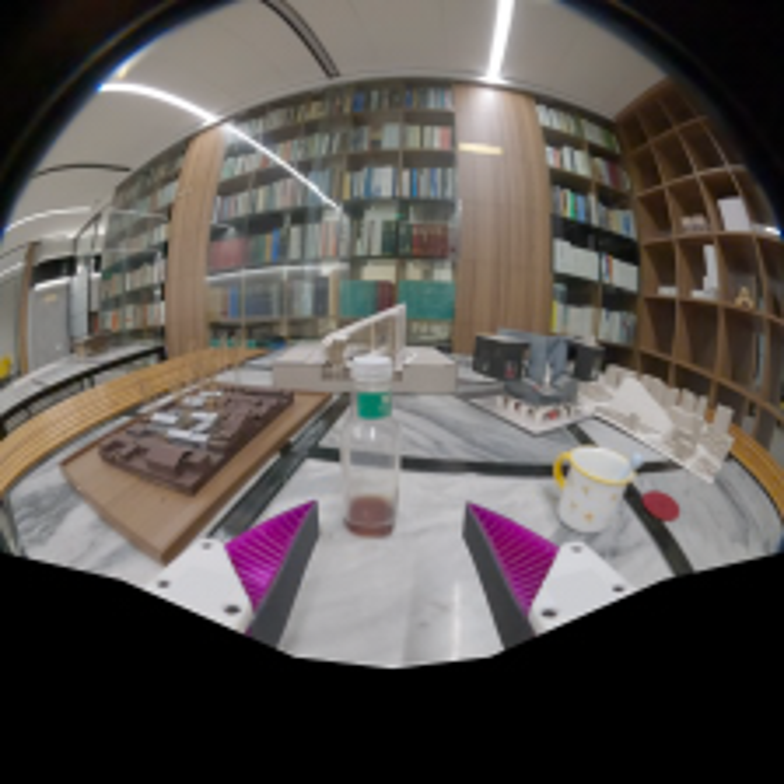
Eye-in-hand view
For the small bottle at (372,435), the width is 52 mm.
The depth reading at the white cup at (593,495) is 297 mm.
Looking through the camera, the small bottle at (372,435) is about 296 mm away.
